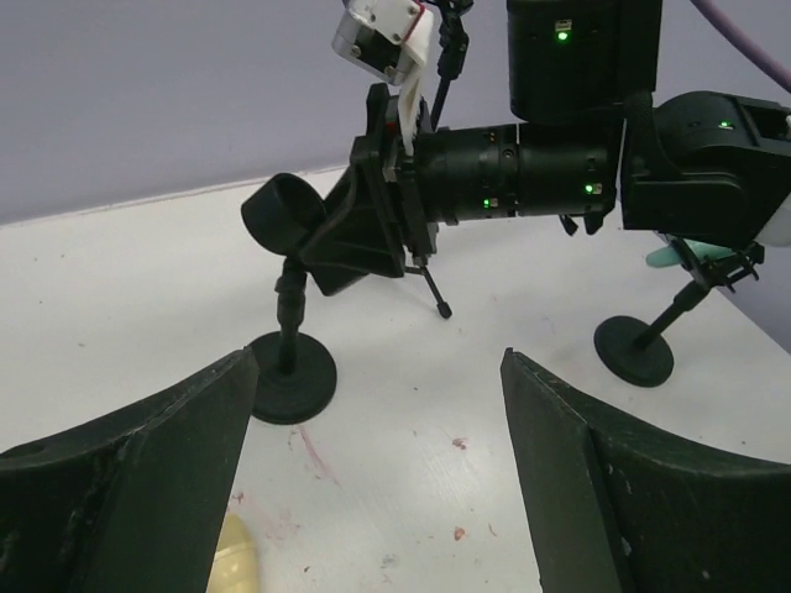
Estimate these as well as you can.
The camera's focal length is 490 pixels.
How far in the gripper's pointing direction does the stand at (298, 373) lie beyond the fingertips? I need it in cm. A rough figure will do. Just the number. 20
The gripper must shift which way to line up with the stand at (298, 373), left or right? left
